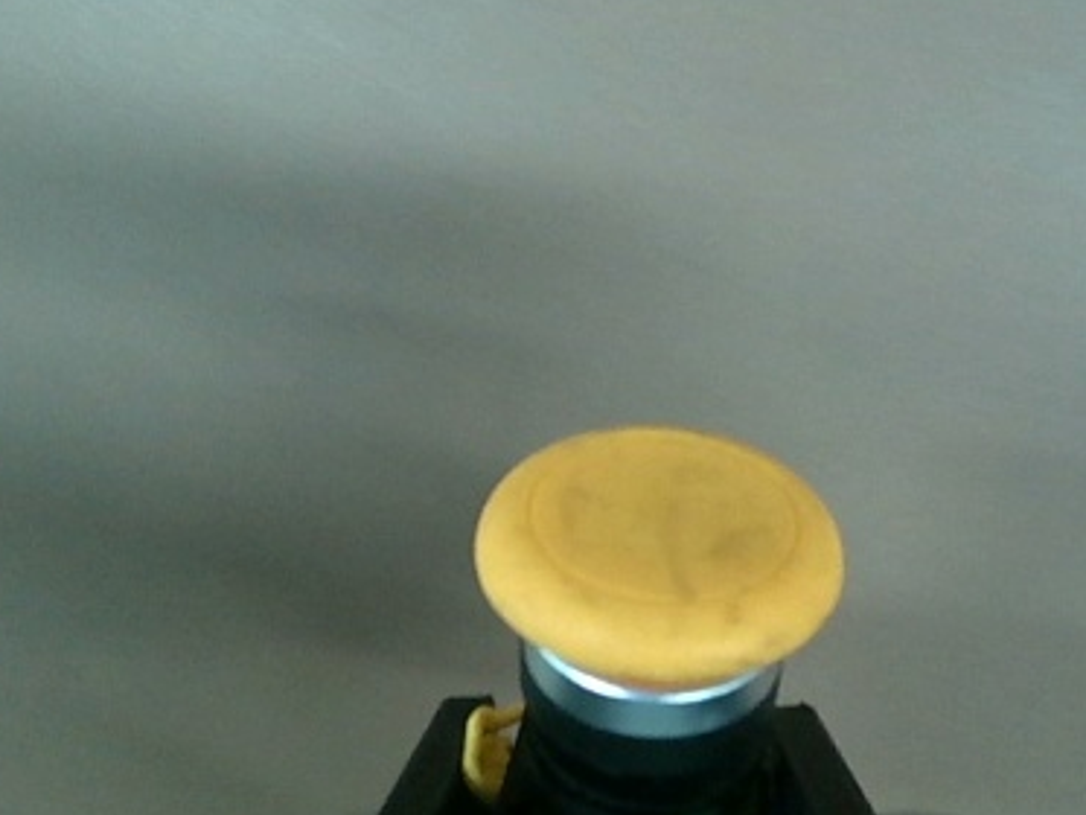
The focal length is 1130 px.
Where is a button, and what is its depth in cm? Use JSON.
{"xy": [659, 557], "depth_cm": 12.1}
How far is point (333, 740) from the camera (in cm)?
27.6
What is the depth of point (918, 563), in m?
0.258
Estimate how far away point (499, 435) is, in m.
0.263
